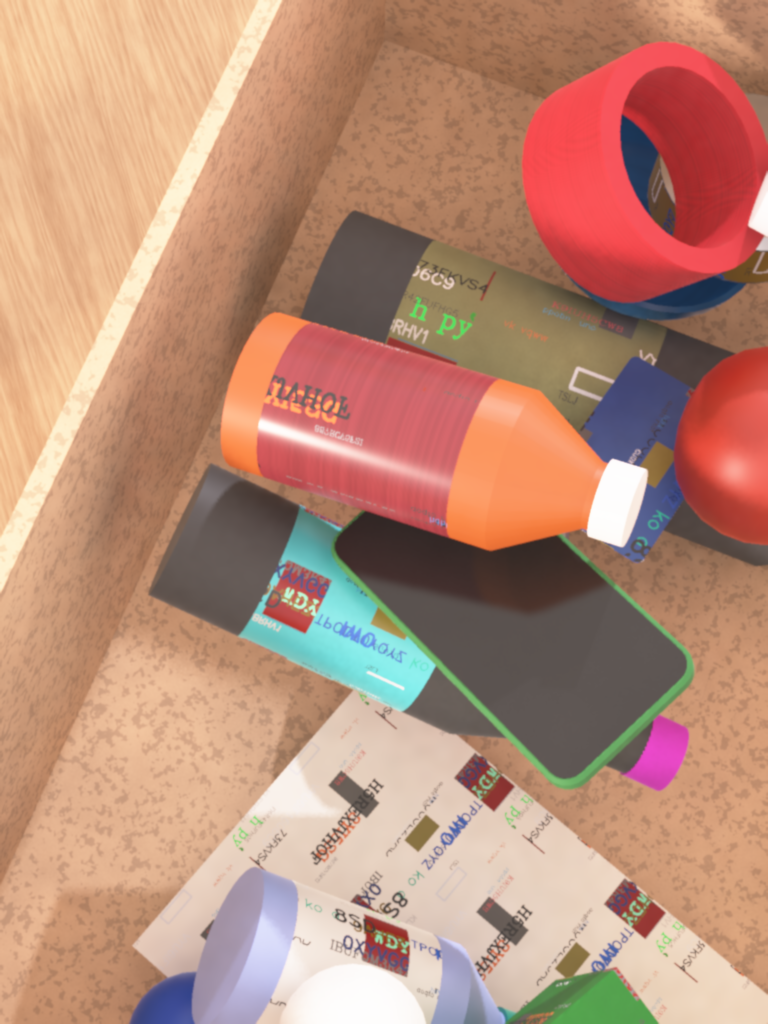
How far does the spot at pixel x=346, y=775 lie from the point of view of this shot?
848 millimeters

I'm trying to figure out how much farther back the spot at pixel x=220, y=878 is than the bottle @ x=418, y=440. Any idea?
148 millimeters

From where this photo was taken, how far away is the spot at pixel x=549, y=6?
888 millimeters

